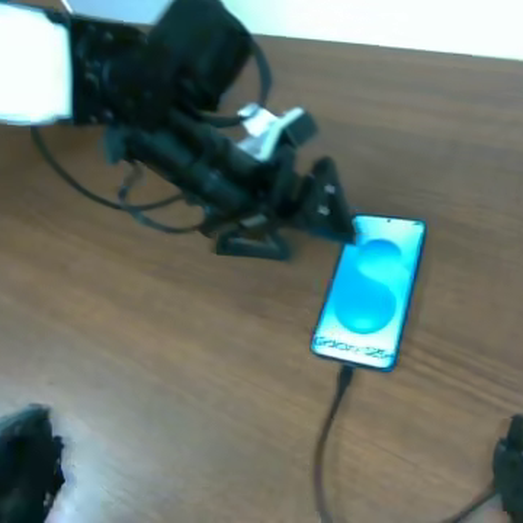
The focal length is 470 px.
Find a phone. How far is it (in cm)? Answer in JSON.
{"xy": [365, 310], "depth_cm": 43.4}
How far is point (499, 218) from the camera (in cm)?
46.1
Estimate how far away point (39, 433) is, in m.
0.082
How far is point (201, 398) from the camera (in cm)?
43.7
